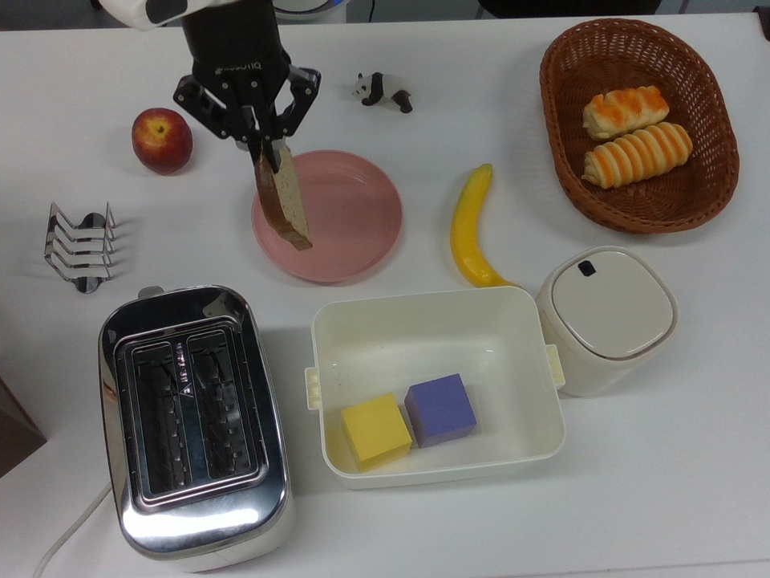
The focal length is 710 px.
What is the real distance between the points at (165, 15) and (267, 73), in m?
0.11
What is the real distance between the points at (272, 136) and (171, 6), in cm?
16.5
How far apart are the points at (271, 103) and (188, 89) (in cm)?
7.3
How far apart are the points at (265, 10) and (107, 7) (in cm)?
11.6
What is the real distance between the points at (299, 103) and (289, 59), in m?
0.04
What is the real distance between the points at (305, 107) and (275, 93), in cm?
2.8
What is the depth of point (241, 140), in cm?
65.4
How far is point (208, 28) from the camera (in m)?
0.54
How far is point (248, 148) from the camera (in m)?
0.67
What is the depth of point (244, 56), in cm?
56.3
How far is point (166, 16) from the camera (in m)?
0.51
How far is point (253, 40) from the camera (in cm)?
55.8
